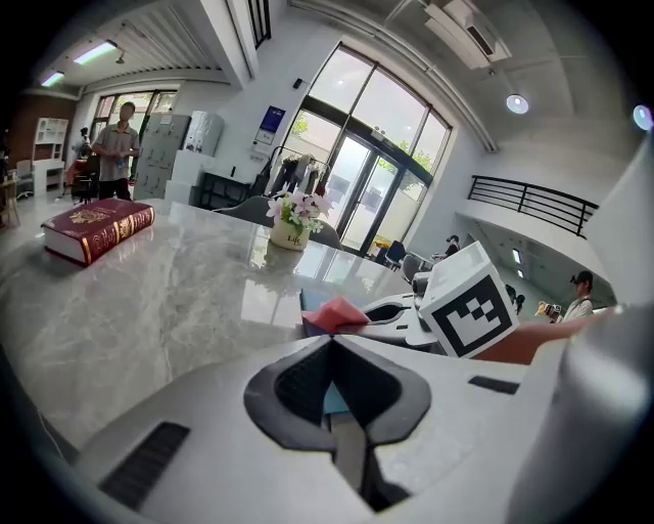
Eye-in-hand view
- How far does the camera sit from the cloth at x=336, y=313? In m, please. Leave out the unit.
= 0.18
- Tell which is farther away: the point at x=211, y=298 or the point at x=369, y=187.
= point at x=369, y=187
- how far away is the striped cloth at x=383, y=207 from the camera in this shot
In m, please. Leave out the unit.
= No striped cloth in this image
